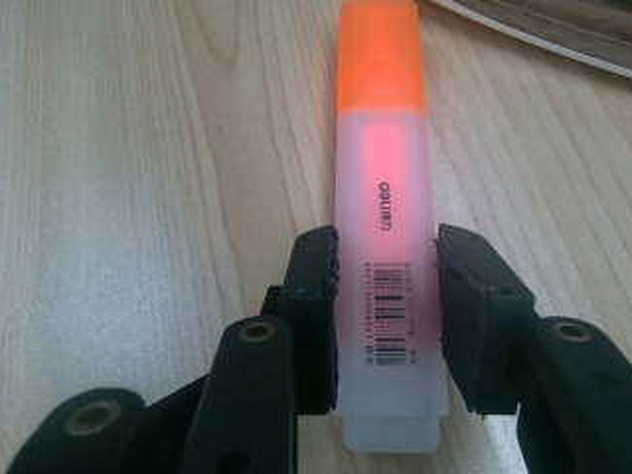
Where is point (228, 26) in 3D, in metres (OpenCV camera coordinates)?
(-0.030, -0.072, 0.148)

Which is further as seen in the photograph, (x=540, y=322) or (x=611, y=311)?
(x=611, y=311)

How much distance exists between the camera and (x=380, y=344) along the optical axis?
0.08m

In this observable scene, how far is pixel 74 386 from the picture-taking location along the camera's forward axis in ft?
0.37

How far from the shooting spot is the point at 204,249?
121 mm

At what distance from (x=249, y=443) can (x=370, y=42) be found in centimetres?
8.9

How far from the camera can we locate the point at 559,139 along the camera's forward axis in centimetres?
12.1

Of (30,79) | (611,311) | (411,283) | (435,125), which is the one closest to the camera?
(411,283)

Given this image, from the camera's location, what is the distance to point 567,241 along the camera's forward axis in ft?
0.36

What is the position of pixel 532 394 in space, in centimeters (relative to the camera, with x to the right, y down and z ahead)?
(3.3, 2.4, 6.3)

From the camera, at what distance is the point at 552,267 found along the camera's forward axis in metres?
0.11

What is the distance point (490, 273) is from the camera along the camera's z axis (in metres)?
0.07

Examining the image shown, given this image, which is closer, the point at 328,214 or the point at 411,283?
the point at 411,283

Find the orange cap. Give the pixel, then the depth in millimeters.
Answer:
[382,60], 97 millimeters

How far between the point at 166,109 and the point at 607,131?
0.442 feet

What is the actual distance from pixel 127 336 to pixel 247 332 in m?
0.06

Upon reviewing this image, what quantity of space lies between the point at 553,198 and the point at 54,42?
170mm

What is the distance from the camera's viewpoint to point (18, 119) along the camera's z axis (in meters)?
0.14
